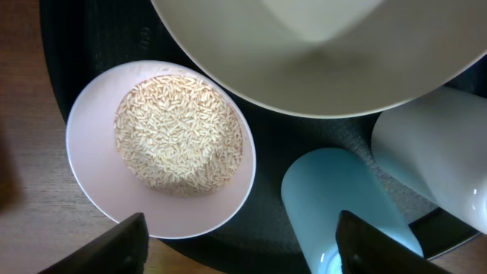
(1) If this image were split down the middle into two tiles, which tile would lack the part of the shallow black tray at (102,33), right or left?
Solution: right
(2) Suppose the robot wants the shallow black tray at (102,33) dead centre in its view. Should it rotate the camera right or left?
Solution: left
